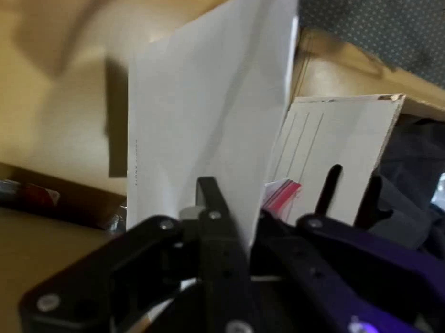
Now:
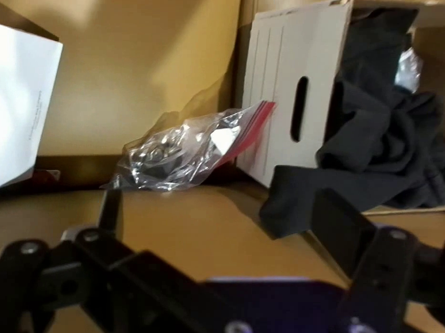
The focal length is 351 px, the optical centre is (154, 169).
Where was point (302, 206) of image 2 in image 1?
hidden
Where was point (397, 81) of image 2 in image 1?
[433, 200]
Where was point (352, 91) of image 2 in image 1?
[391, 190]
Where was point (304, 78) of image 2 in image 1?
[338, 166]
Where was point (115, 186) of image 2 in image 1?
[112, 228]
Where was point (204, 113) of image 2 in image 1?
hidden
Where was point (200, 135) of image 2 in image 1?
hidden
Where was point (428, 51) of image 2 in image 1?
out of view
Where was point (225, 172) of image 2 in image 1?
hidden
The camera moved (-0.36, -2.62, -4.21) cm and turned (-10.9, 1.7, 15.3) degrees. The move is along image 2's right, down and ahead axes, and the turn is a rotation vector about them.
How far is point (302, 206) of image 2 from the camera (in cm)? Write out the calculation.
In image 1: hidden, so can't triangulate
Estimated depth ≈ 49.0 cm
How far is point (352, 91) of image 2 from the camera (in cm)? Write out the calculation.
In image 1: (391, 190)
Lens distortion: small
Without the rotation = (391, 190) rotated by (10.9, -1.7, -15.3) degrees = (370, 61)
Shift in y = 61 − 91 = -30 px
Pixels from centre = 61 − 169 = -108 px
Depth = (focal length × move down − pixels from centre × move ahead) / shift = (351 × (-2.62) − (-108) × (-4.21)) / (-30) = (-919.62 − 454.68) / (-30) = -1374.3 / (-30) = 45.8 cm
